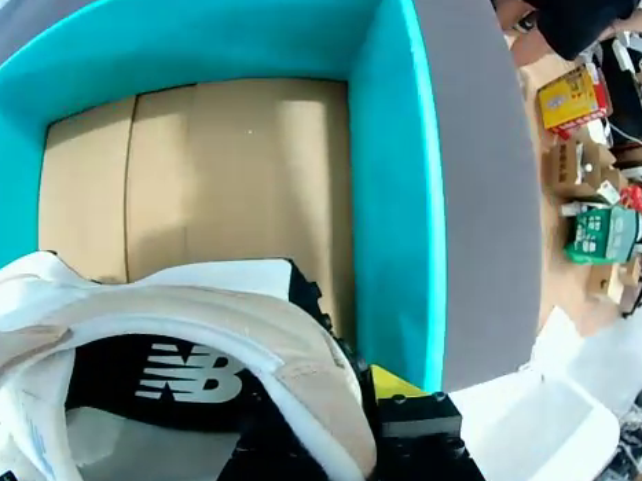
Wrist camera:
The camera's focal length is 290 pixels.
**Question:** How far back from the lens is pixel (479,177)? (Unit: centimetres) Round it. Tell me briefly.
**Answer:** About 27 cm.

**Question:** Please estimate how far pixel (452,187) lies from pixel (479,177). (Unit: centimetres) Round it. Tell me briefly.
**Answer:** 4 cm or so.

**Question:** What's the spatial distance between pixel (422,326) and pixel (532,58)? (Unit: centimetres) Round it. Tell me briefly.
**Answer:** About 136 cm.

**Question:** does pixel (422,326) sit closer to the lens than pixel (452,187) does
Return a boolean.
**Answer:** True

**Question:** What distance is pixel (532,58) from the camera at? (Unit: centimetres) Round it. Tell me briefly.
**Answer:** 81 cm, roughly.

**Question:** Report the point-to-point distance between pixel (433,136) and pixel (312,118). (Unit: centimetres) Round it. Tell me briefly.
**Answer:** Best guess: 16 cm.

